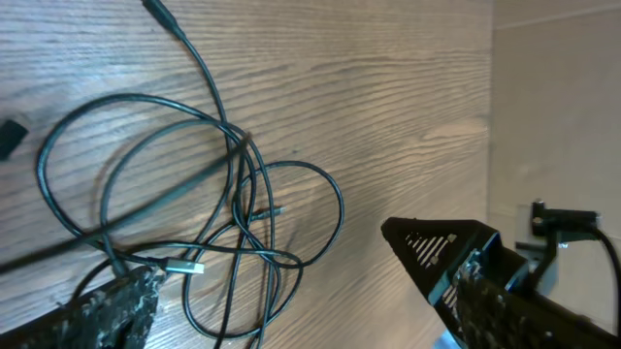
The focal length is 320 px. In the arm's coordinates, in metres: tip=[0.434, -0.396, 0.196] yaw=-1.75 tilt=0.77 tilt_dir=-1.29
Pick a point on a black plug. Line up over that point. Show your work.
Black plug: at (165, 19)
Where the gripper would land: (141, 190)
Offset right in the picture ≈ 0.022 m
Offset up in the picture ≈ 0.129 m
Picture right, in the arm's axes = (cos(yaw), sin(yaw)) = (cos(-1.75), sin(-1.75)) = (-0.178, -0.984)
Picture up, in the arm's axes = (-sin(yaw), cos(yaw)) = (0.984, -0.178)
Move = offset right × picture right + offset up × picture up = 0.022 × (-0.178, -0.984) + 0.129 × (0.984, -0.178) = (0.123, -0.045) m
New position = tip + move = (0.434, -0.396) + (0.123, -0.045) = (0.557, -0.441) m
Length of the move = √(0.123² + (-0.045)²) = 0.131 m
Lined up before the move (within 0.02 m)? 0.131 ≥ 0.02, so no
